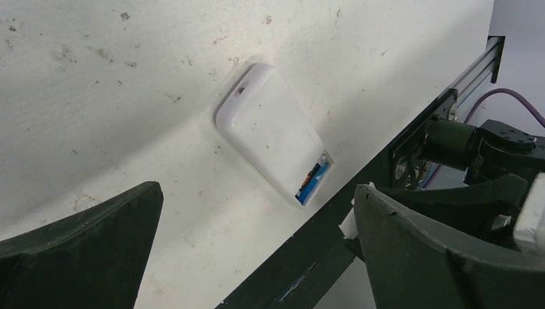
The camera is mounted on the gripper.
Q1. Estimate how far from the lens the point at [455, 172] is. I need it in m. Format: JSON
A1. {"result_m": 0.575}

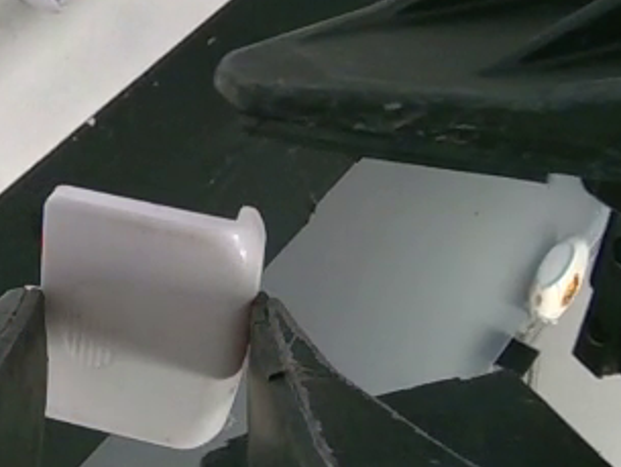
Q2. Estimate how far from the lens the point at [579, 461] is. I need it in m. Format: JSON
A2. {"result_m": 0.183}

